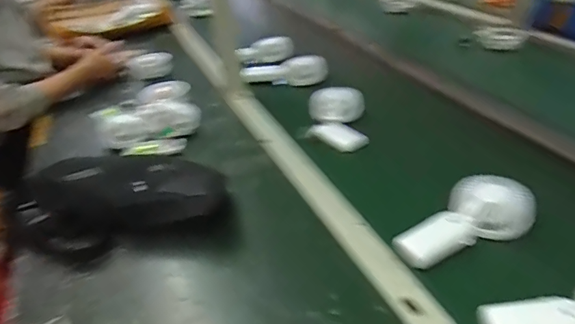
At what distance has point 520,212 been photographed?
0.545m

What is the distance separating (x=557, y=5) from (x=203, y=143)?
3.399ft

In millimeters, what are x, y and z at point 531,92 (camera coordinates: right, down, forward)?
(665, -189, 1168)

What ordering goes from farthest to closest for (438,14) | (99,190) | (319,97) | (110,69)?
(438,14) → (110,69) → (319,97) → (99,190)

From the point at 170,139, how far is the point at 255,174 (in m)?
0.202

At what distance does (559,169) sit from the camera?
0.718m

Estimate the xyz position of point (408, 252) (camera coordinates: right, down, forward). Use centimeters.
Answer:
(15.0, 11.2, 53.0)

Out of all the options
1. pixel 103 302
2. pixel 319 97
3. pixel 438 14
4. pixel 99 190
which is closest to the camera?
pixel 103 302

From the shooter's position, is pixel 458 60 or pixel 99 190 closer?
pixel 99 190

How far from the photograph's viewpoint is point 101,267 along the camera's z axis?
0.557 metres

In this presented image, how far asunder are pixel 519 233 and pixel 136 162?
1.742ft

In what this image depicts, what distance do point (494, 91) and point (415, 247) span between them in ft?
2.818

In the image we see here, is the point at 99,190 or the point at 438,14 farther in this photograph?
the point at 438,14

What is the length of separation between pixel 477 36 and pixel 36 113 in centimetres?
114.3

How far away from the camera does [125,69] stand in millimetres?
1144

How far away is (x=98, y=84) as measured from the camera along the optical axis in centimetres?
110.2

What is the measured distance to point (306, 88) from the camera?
105.3cm

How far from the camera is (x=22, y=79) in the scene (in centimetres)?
104.0

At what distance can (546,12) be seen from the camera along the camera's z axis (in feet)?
3.881

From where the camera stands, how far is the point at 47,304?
1.679ft

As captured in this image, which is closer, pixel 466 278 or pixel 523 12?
pixel 466 278

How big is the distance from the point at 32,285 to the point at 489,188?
1.952 ft

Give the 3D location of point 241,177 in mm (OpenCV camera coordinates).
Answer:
(-73, 25, 681)
